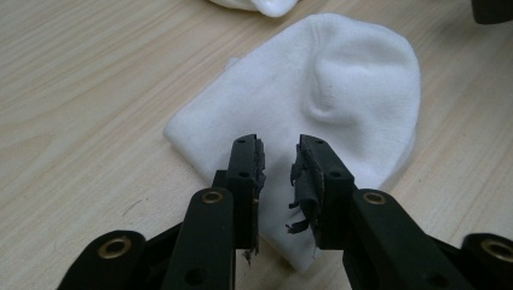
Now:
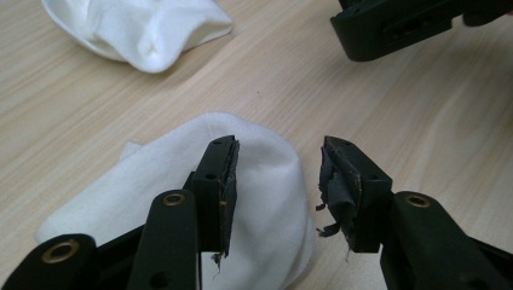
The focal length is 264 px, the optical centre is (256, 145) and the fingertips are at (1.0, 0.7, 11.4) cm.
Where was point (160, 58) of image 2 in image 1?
[276, 5]
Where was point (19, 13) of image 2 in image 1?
out of view
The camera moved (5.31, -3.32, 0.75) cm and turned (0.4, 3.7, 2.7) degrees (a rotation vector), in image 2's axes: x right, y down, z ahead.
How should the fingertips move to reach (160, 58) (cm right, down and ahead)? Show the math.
In image 1: (276, 5)
Lens distortion: small
With the camera's turn undone = (276, 5) rotated by (-0.4, -3.7, -2.7) degrees = (252, 7)
Shift in x = 252 - 160 = 92 px
Pixels from centre = 252 - 256 = -4 px
Depth = (focal length · move right - pixels from centre · move ahead) / shift = (264 · 5.31 - (-4) · 0.75) / 92 = (1401.84 - (-3)) / 92 = 1404.84 / 92 = 15.3 cm
Right of the camera = (x - centre x) · depth / focal length = (160 - 256) · 15.3 / 264 = -5.6 cm
Down from the camera = (y - centre y) · depth / focal length = (58 - 145) · 15.3 / 264 = -5.0 cm
From the fingertips = (right, down, depth) - fingertips = (-5.6, -5.0, 15.3) - (1.0, 0.7, 11.4) = (-6.6, -5.7, 3.9) cm
Between the fingers? no
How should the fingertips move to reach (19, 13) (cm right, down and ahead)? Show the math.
In image 1: out of view, so can't triangulate
Depth ≈ 17.9 cm
Right of the camera = (x - centre x) · depth / focal length = (19 - 256) · 17.9 / 264 = -16.1 cm
Down from the camera = (y - centre y) · depth / focal length = (13 - 145) · 17.9 / 264 = -8.9 cm
From the fingertips = (right, down, depth) - fingertips = (-16.1, -8.9, 17.9) - (1.0, 0.7, 11.4) = (-17.1, -9.6, 6.5) cm
Between the fingers? no
